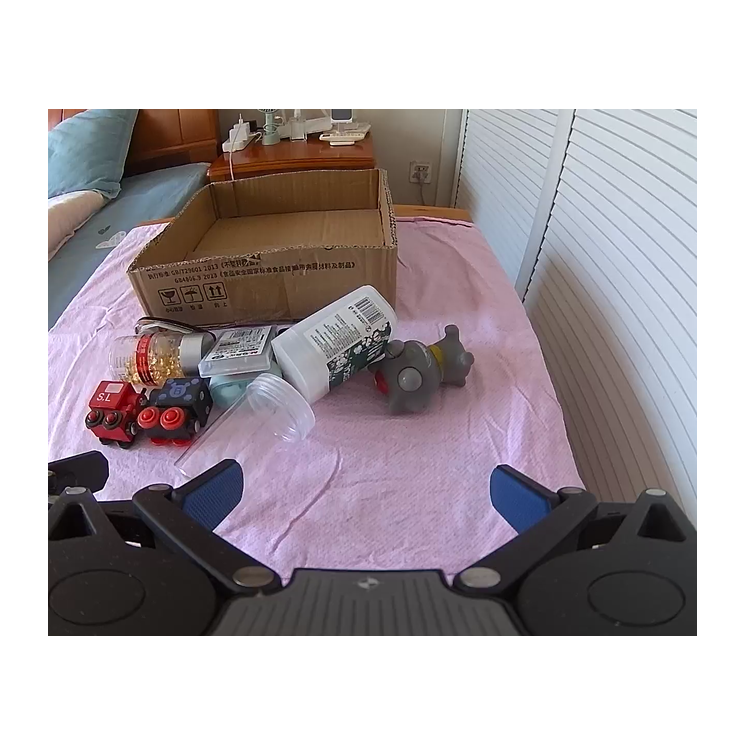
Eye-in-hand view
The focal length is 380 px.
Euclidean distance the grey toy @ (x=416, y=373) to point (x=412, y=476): 7 cm.
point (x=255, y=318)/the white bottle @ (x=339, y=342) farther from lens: Point (x=255, y=318).
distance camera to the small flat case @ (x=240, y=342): 30 cm.
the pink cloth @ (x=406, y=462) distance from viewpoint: 26 cm.
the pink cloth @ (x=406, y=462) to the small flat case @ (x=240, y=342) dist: 16 cm.
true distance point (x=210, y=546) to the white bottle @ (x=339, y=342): 19 cm.
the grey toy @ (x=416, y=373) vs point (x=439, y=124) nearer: The grey toy @ (x=416, y=373).
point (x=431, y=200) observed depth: 140 cm.
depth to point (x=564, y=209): 55 cm.
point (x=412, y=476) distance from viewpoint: 25 cm.
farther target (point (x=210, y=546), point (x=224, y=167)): Point (x=224, y=167).
